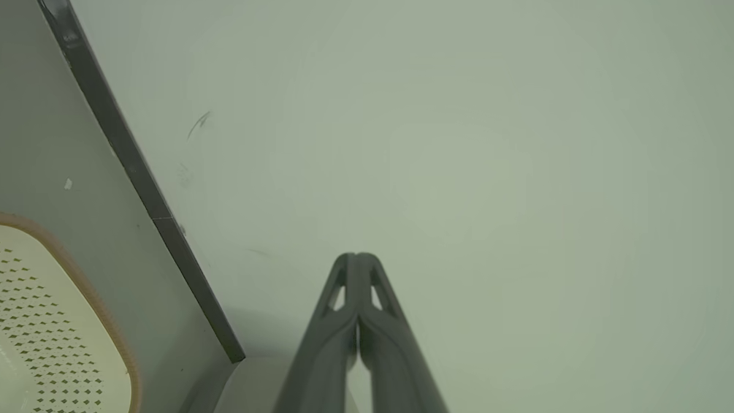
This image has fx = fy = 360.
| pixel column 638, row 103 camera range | 0.458 metres. |
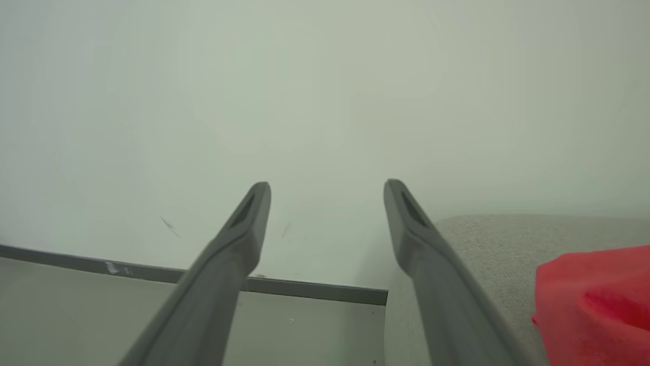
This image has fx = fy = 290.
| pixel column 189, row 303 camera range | 0.065 metres. |
